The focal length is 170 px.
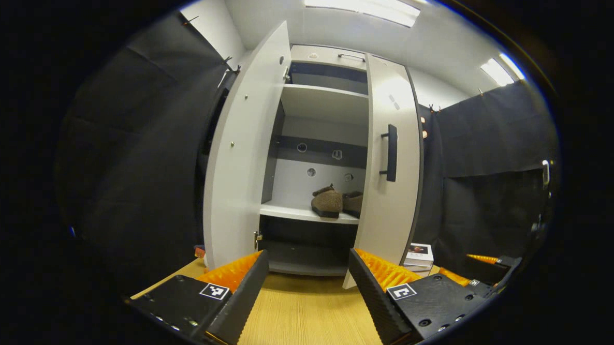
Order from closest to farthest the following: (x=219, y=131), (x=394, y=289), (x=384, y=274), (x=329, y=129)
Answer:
(x=394, y=289), (x=384, y=274), (x=219, y=131), (x=329, y=129)

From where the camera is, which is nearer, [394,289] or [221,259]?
[394,289]

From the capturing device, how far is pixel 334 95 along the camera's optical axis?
0.500 m

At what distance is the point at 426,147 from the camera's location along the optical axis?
1.141 meters

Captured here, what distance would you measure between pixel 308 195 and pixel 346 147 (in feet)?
1.001

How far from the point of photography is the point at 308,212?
0.515 m

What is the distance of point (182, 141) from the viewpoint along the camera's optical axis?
0.723 m

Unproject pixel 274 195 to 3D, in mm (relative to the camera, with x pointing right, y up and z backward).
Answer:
(-151, -120, -738)

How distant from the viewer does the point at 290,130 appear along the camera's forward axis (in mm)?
738

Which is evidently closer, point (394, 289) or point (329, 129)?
point (394, 289)

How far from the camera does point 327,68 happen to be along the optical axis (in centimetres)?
59.8

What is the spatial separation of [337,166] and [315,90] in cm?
39.1

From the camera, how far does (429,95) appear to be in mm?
1251

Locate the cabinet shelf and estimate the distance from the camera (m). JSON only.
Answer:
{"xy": [295, 212], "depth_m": 0.488}

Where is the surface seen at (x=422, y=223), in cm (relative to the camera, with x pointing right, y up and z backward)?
(95.1, -46.6, -106.2)

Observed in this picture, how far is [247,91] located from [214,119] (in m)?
0.090

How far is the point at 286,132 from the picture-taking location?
739 millimetres

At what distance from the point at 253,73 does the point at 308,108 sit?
38.2 cm
